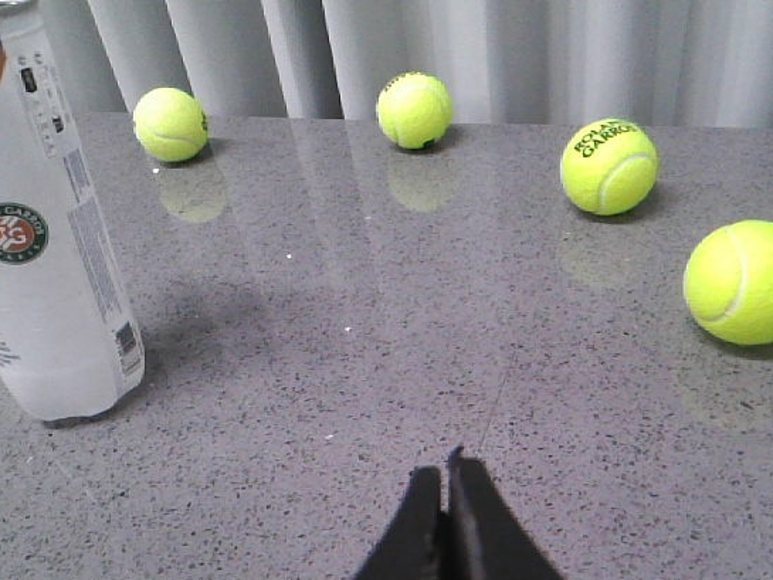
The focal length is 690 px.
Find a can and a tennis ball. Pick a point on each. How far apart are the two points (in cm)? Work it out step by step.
Can: pixel (64, 339), depth ≈ 34.2 cm
Tennis ball: pixel (751, 275), depth ≈ 34.7 cm
Difference in the image plane ≈ 33.9 cm
Depth difference = 34.7 − 34.2 = 0.5 cm
Distance = √(difference in the image plane² + depth difference²) = √(33.9² + 0.5²) = 33.9 cm
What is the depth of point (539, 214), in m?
0.520
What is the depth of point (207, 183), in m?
0.634
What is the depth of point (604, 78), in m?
0.624
